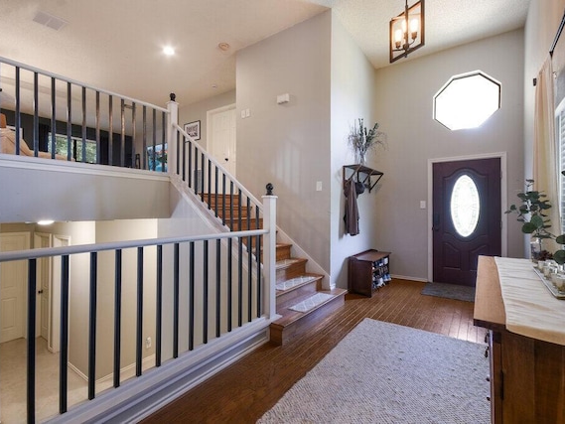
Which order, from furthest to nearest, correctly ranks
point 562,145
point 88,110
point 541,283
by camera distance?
point 88,110 → point 562,145 → point 541,283

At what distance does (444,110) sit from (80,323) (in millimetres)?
6899

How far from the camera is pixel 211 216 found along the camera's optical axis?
299cm

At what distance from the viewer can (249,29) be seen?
408 centimetres

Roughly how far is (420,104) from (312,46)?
2130mm

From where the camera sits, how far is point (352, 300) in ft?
12.3

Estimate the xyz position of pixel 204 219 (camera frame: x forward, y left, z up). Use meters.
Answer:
(3.07, 0.85, -0.09)

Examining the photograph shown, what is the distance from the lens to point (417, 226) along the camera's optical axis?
4.77 metres

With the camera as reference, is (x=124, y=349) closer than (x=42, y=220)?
No

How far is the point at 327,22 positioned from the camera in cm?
370

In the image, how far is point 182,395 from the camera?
6.03 feet

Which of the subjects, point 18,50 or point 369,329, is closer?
point 369,329

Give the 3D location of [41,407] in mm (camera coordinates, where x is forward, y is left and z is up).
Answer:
(3629, 3098, -2511)

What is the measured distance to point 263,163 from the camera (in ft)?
14.1

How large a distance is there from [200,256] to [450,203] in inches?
152

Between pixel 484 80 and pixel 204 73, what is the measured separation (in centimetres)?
468

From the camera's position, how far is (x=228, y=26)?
4.00 m

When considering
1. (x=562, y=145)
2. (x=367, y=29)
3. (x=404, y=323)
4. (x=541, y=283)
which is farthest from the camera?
(x=367, y=29)

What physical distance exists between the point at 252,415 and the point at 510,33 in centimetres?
559

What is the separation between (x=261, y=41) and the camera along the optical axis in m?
4.34

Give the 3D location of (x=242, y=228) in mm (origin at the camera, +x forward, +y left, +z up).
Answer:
(3545, 495, -210)

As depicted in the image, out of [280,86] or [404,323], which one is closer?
[404,323]

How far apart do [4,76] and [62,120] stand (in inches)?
106
